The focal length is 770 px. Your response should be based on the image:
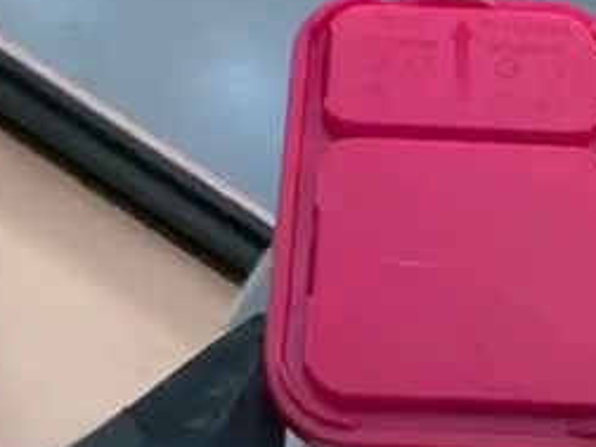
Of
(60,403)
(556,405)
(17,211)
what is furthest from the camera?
(17,211)

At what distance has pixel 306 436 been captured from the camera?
0.284 feet

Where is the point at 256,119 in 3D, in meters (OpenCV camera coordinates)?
(-0.071, -0.190, 1.430)

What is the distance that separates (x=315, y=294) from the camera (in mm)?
87

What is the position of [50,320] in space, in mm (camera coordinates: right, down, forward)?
(-87, 34, 284)

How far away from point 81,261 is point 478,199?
23.1cm

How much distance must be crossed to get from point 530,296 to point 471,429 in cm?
1.6

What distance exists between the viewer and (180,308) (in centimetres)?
29.7

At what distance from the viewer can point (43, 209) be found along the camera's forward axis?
30.5 centimetres

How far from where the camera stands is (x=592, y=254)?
8.7 cm

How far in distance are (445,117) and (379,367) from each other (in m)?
0.033

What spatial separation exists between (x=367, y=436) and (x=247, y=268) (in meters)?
0.220

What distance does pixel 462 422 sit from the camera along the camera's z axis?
84 mm

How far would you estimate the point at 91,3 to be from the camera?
1484 mm

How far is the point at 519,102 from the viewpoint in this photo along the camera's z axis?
95 millimetres

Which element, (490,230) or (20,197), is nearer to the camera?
(490,230)

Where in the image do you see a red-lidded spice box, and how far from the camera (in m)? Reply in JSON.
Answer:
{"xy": [462, 221], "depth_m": 0.089}

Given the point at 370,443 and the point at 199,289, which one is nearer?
the point at 370,443
